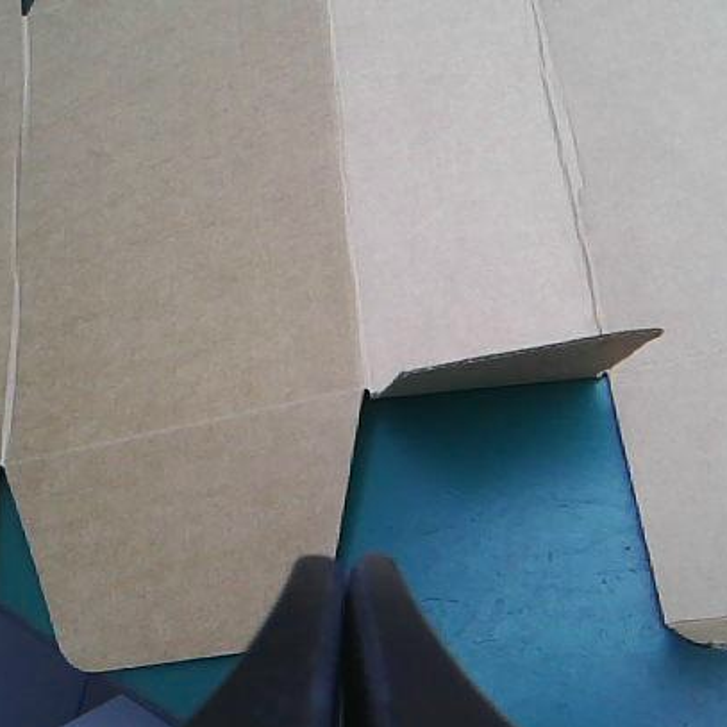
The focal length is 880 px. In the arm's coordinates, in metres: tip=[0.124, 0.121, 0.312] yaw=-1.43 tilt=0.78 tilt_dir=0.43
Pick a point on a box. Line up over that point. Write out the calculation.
Box: at (195, 268)
Spot straight below the gripper: (499, 695)
Gap right in the image: about -0.133 m
Gap up in the image: about 0.193 m
Image right, in the arm's axes = (cos(yaw), sin(yaw)) = (cos(-1.43), sin(-1.43)) = (0.140, -0.990)
Image up, in the arm's axes = (-sin(yaw), cos(yaw)) = (0.990, 0.140)
Move = gap right * image right + gap up * image up = -0.133 * (0.140, -0.990) + 0.193 * (0.990, 0.140) = (0.172, 0.159) m
Target = tip + move = (0.124, 0.121) + (0.172, 0.159) = (0.296, 0.280) m
Distance to move = sqrt(0.172^2 + 0.159^2) = 0.234 m
Lined up before moving (within 0.02 m)? 0.234 >= 0.02, so no
